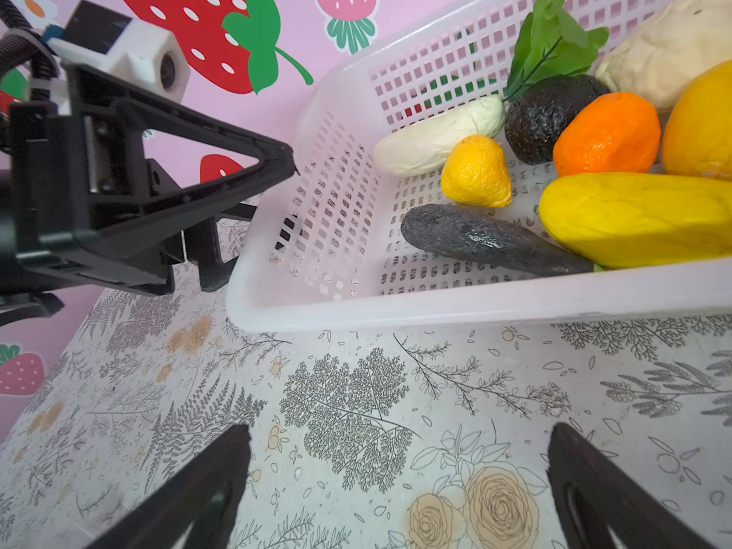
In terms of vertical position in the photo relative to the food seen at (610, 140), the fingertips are further down.
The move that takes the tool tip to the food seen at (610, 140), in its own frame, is 12.8 cm to the right, 6.8 cm up and 13.2 cm forward.
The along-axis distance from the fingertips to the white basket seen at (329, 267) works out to 16.1 cm.
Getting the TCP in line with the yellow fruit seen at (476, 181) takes 6.0 cm to the right and 3.7 cm up.
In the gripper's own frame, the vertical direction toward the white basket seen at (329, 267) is down.
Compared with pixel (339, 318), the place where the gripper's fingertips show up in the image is lower.
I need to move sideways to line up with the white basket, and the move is 5.4 cm to the left.
